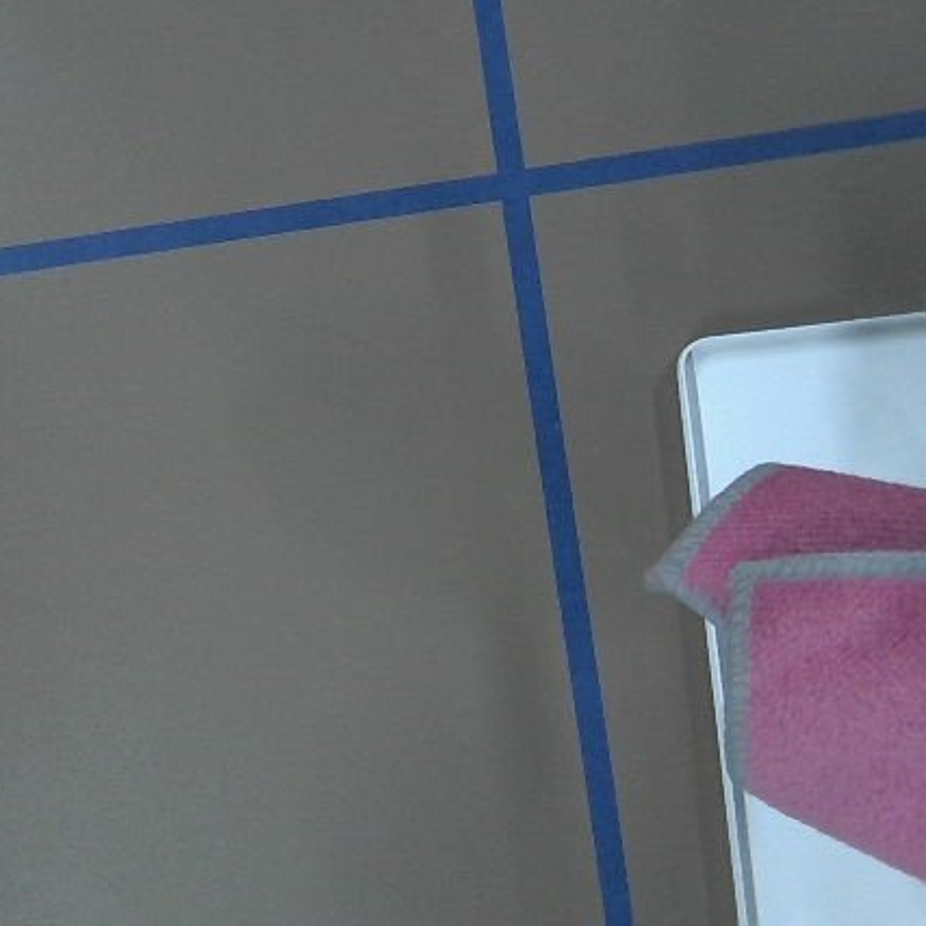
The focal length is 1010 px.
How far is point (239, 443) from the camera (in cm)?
36.9
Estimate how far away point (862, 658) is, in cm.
20.8
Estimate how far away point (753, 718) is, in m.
0.215
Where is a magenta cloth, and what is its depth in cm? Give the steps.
Location: (907, 632)
Endpoints: (873, 482), (873, 853)
Size in the image = 853 - 482 = 371 px
Actual size ≈ 8.1 cm
Depth = focal length · actual size / size in the image = 1010 · 8.1 / 371 = 22.1 cm
